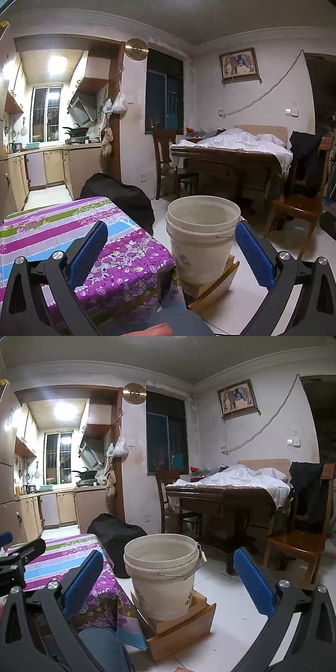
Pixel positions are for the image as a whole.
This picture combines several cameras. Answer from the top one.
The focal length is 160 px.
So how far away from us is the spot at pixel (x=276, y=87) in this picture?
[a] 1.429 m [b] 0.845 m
[a]

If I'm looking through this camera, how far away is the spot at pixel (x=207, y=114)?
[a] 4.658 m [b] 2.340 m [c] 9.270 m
[b]

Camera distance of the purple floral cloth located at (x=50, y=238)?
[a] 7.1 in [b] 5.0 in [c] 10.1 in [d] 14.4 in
[d]

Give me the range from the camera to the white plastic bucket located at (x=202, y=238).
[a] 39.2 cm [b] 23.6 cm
[a]

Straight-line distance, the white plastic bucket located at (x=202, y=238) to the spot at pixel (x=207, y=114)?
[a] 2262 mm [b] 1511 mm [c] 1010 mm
[a]

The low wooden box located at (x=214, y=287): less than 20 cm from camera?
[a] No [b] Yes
[a]

